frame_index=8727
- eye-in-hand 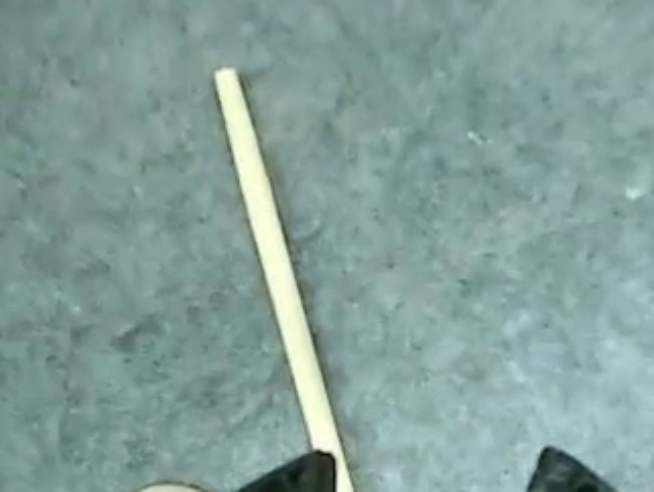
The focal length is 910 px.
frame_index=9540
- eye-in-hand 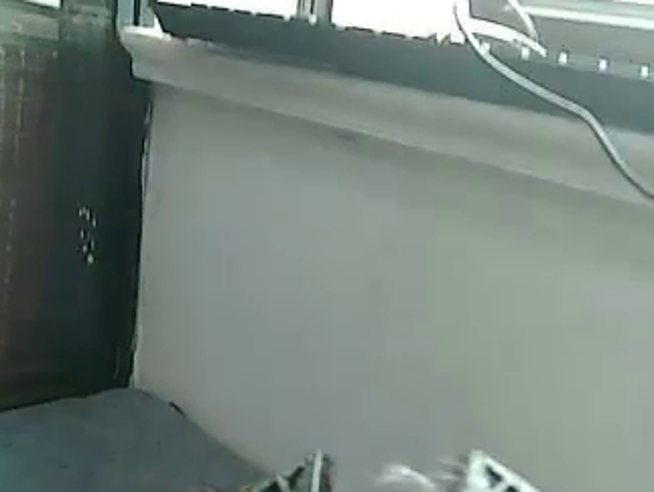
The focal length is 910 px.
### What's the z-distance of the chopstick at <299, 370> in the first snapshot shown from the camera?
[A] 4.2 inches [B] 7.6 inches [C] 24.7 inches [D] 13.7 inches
B

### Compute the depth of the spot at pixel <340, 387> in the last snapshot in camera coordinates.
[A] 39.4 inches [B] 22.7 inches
B

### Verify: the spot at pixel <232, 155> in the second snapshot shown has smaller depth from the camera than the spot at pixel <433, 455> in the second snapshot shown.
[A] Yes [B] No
B

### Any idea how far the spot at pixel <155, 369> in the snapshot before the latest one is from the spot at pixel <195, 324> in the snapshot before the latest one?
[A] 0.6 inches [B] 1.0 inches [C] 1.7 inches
A

